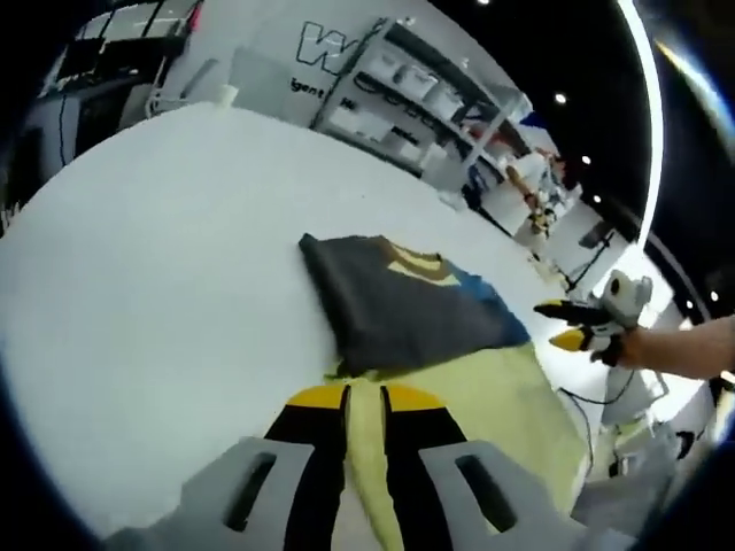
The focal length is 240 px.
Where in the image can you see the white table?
(149, 265)

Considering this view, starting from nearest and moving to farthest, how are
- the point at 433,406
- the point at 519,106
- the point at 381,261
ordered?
the point at 433,406, the point at 381,261, the point at 519,106

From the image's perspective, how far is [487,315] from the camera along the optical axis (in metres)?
0.34

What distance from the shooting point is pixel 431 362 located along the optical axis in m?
0.21

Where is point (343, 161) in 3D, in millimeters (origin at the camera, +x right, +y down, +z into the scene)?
(-77, -309, 611)

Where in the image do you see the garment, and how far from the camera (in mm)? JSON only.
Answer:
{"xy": [402, 304], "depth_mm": 247}

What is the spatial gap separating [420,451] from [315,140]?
2.663 ft

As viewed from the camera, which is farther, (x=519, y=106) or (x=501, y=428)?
(x=519, y=106)

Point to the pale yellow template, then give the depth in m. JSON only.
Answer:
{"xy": [482, 396], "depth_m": 0.205}

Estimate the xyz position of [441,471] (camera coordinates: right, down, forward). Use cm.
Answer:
(1.8, 5.2, 4.7)

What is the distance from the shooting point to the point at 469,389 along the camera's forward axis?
8.05 inches

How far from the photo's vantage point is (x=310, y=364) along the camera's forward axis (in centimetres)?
15.2

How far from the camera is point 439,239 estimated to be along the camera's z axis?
0.50m

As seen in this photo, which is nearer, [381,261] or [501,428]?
[501,428]

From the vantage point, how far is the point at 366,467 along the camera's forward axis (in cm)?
11.2

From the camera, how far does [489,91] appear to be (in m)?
2.12

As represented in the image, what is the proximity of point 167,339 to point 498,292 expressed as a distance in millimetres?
528

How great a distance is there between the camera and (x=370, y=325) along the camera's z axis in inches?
7.64

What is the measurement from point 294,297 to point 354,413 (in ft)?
0.33

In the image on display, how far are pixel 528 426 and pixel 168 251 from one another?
1.304 feet
